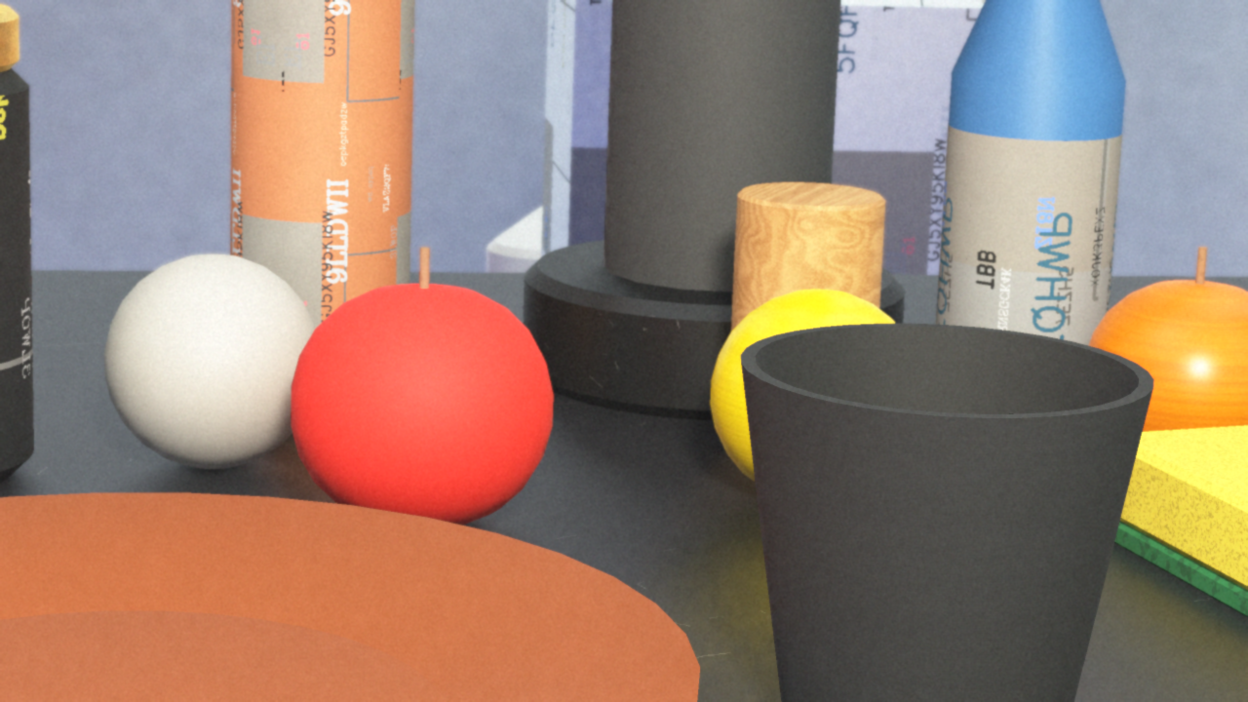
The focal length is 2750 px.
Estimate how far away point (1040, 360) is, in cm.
58.4
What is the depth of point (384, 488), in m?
0.67
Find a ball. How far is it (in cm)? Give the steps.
Position in the image: (207, 360)
Endpoints: (182, 463), (227, 255)
Size in the image = √((227 − 182)² + (463 − 255)²) = 213 px
True size ≈ 5.7 cm
Distance = focal length × true size ÷ size in the image = 2750 × 5.7 ÷ 213 = 73.6 cm
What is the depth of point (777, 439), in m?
0.54
